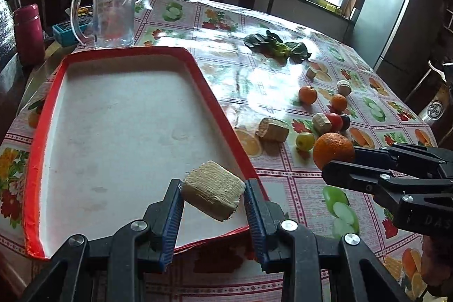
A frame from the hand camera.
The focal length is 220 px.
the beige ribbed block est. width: 3.1 centimeters
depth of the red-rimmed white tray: 16.2 centimeters
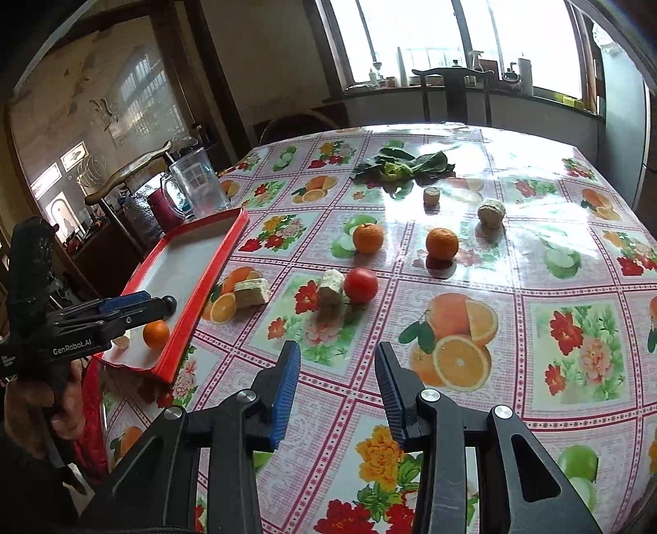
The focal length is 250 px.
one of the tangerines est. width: 3.3 centimeters
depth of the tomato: 21.8 centimeters
